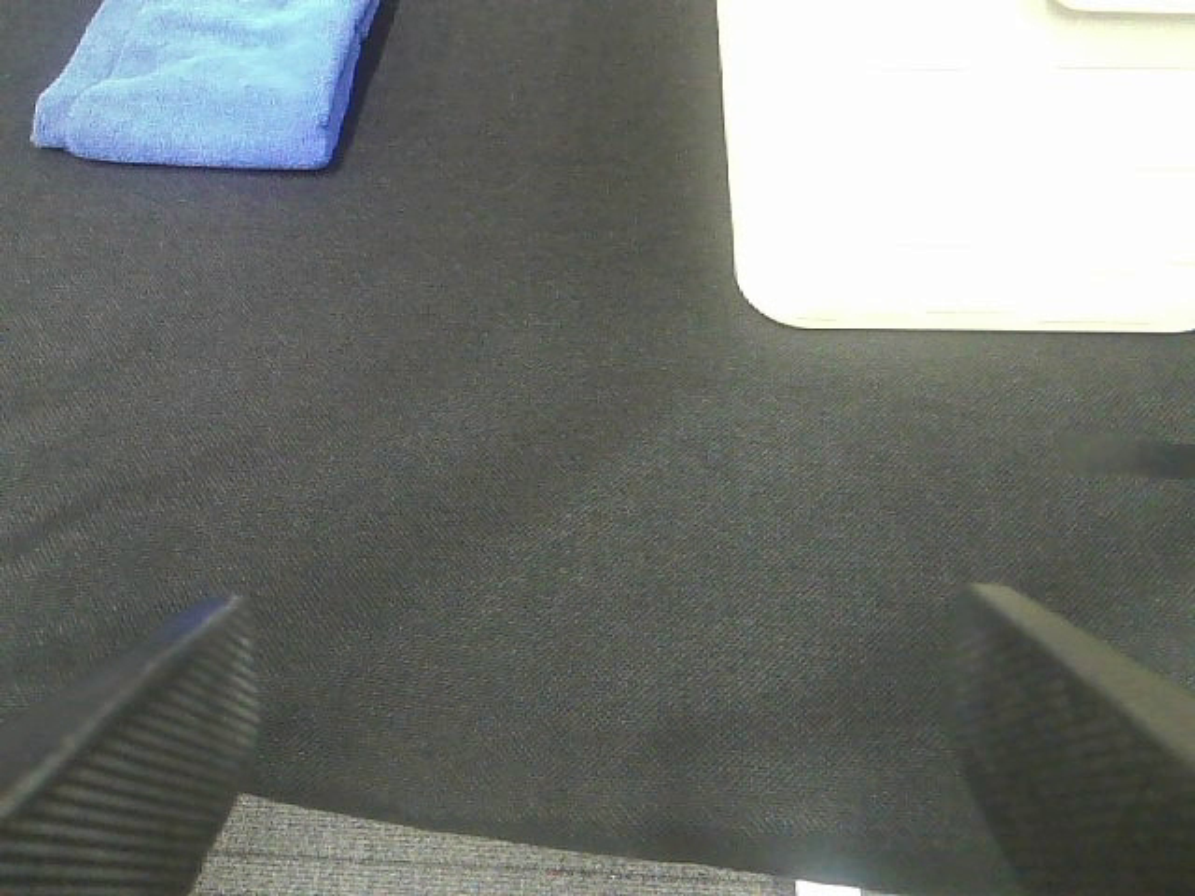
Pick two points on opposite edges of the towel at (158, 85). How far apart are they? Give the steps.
Real size: about 16.4 cm
Edges: (47, 85), (353, 85)
Apparent size = 353 - 47 = 306 px
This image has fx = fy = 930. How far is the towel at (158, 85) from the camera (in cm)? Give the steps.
Depth = focal length * real size / apparent size = 930 * 16.4 / 306 = 49.8 cm
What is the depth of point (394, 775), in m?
0.319
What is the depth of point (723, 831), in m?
0.307
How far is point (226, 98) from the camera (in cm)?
49.8
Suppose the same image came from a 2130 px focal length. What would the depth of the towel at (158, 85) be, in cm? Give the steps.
Depth = focal length * real size / apparent size = 2130 * 16.4 / 306 = 114.2 cm
